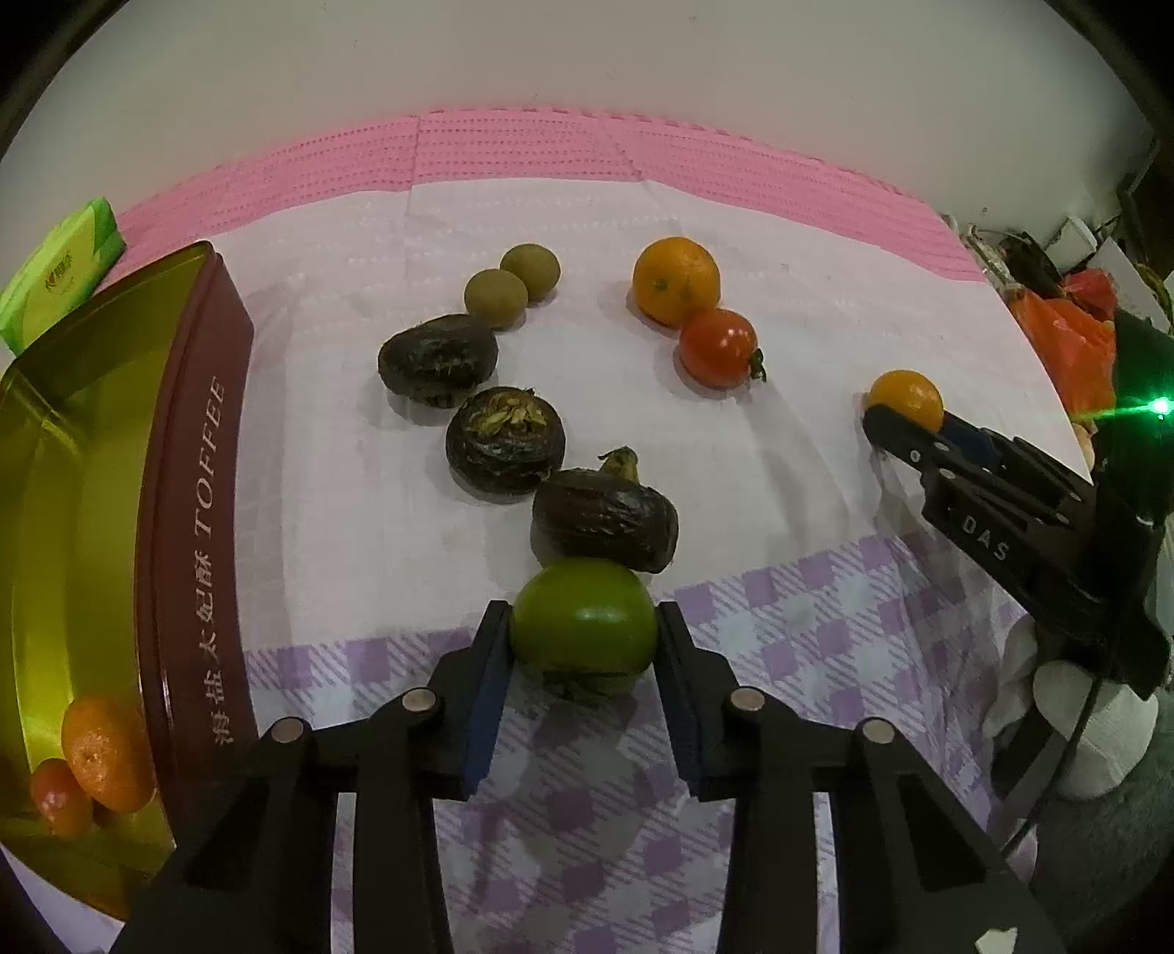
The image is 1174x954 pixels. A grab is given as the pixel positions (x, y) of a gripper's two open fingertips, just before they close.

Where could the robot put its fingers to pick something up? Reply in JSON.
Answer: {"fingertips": [[642, 357], [735, 307]]}

